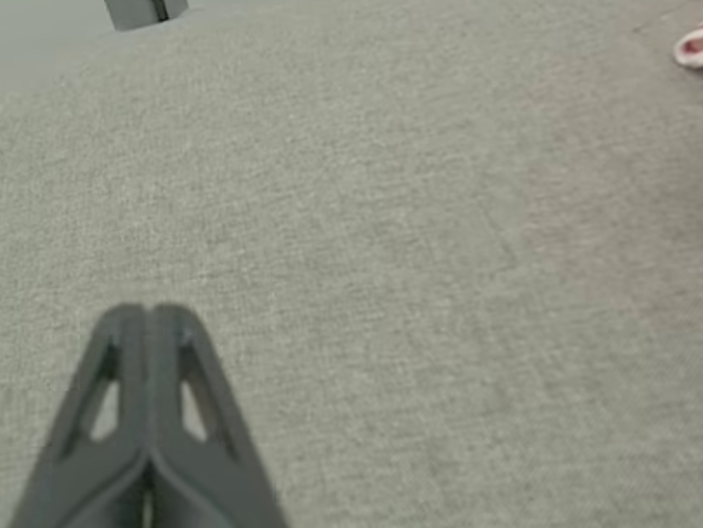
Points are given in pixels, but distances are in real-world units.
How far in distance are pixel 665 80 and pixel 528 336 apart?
4.17 inches

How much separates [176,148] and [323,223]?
0.071m

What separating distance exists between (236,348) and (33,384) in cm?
5.2

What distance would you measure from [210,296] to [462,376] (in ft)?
0.217

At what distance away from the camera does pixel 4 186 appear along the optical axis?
275 millimetres

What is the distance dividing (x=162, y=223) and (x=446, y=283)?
0.084 meters

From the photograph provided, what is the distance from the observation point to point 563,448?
173 mm

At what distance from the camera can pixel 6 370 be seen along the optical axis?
0.675 ft

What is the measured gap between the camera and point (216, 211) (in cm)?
24.5

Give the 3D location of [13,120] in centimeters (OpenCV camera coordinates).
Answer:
(-13.2, -5.7, 31.8)

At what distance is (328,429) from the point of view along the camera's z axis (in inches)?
7.13

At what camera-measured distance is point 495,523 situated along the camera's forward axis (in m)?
0.162

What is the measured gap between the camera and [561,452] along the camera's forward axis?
0.172 metres

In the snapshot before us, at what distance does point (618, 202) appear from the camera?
22.4 cm

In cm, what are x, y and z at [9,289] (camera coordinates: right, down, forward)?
(-9.7, 0.7, 23.1)

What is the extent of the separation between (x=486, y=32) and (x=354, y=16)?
0.194 feet

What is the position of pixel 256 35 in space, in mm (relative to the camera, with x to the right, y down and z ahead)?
(-39, -92, 344)

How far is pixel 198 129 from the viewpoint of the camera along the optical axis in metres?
0.283
